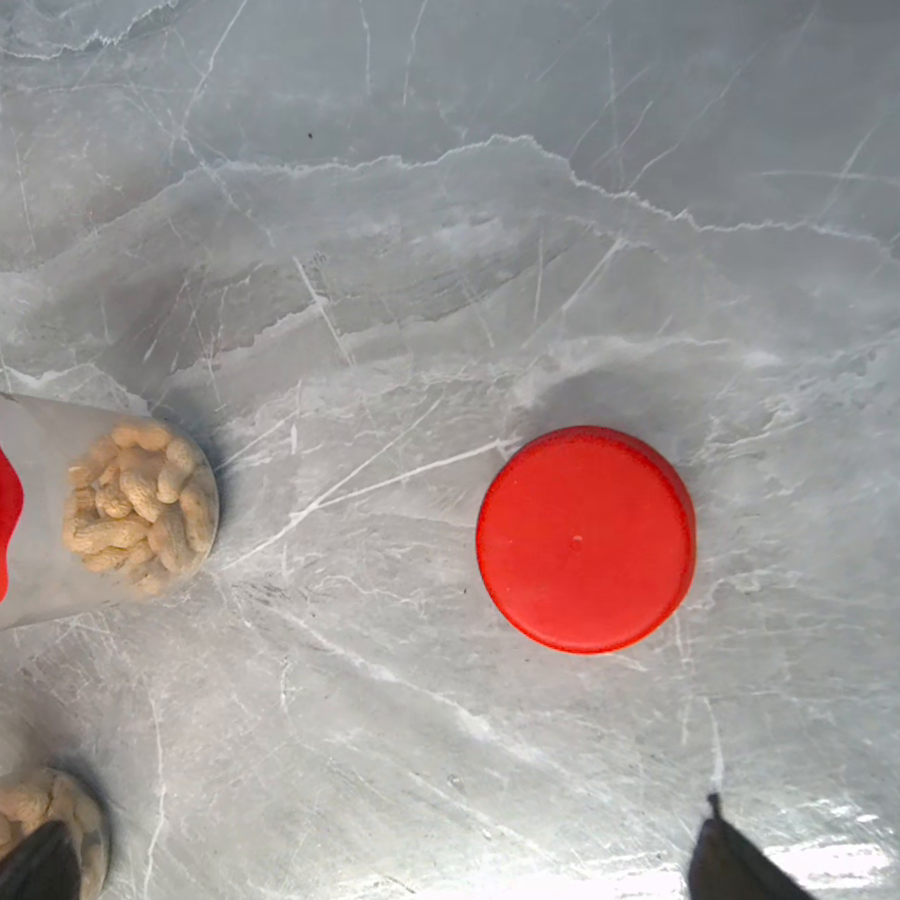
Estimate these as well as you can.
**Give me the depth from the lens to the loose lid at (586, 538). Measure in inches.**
7.7 in

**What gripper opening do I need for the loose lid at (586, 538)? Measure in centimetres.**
6.6 cm

